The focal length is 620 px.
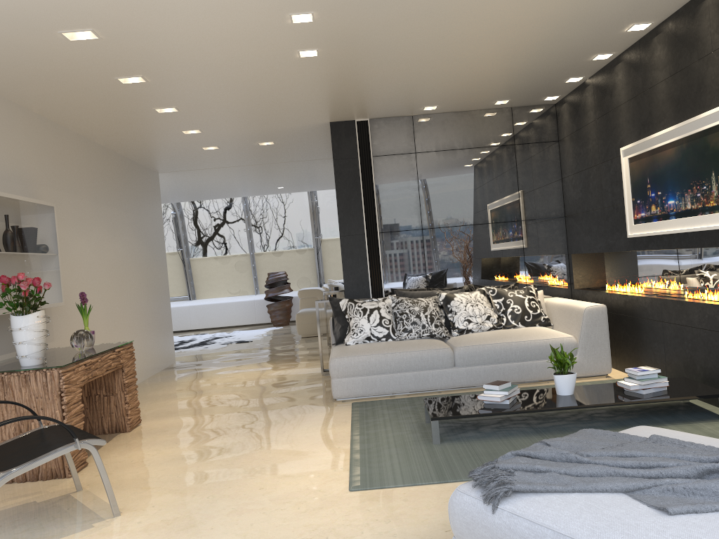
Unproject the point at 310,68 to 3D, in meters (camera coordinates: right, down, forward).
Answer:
(-0.40, -1.66, 5.14)

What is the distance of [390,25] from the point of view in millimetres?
4353

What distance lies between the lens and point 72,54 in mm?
4374

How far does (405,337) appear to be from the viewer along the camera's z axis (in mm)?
6208

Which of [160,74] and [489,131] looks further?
[489,131]

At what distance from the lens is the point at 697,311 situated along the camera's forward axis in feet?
15.1

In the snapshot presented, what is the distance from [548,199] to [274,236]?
28.7 ft

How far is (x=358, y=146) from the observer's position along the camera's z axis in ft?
23.3

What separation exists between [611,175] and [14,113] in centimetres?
538

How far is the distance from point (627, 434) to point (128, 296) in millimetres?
6516

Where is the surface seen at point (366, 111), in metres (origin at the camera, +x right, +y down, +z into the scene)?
(0.08, -1.72, 6.79)

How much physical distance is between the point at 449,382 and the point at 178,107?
12.0ft

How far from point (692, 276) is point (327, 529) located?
13.0 ft

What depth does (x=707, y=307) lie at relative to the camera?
4.48 metres

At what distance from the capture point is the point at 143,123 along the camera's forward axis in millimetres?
6461

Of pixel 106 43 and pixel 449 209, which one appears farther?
pixel 449 209

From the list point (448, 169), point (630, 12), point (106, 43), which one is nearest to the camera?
point (106, 43)

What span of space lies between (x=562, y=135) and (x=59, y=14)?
5.26 metres

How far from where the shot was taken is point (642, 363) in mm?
5561

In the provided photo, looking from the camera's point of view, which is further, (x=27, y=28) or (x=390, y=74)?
(x=390, y=74)

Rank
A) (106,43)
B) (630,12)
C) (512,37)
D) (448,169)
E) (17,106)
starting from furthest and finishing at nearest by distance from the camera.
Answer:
(448,169) → (17,106) → (512,37) → (630,12) → (106,43)

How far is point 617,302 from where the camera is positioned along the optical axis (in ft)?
19.6

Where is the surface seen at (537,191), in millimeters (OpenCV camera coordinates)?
(2048, -893, 7164)
